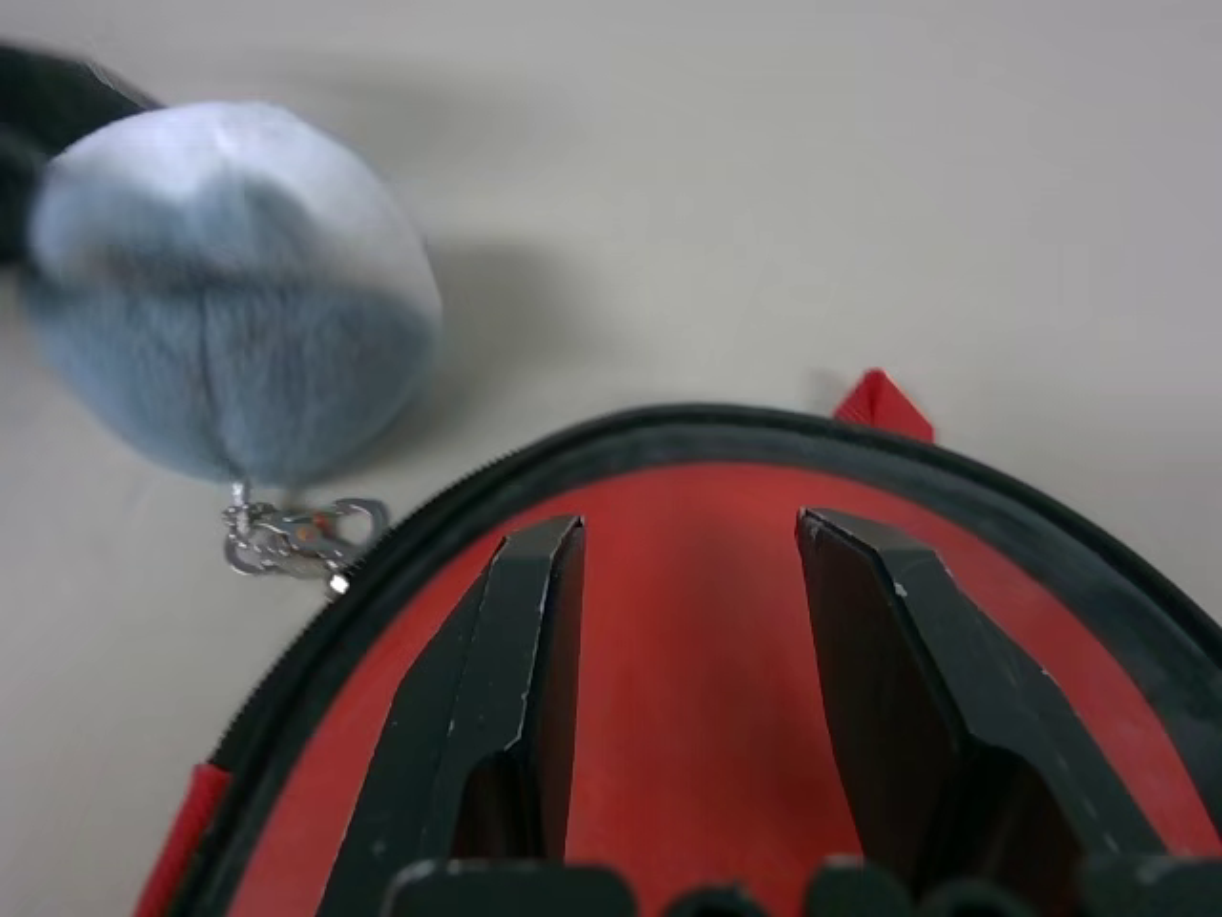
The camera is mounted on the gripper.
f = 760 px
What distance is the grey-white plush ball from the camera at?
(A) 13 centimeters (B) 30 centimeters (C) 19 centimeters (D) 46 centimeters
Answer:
A
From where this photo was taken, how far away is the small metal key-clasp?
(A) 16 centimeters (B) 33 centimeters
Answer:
A
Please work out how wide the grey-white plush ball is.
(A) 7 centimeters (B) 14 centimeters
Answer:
A
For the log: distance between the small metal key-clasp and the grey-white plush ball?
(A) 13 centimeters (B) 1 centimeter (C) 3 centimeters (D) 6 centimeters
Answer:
D
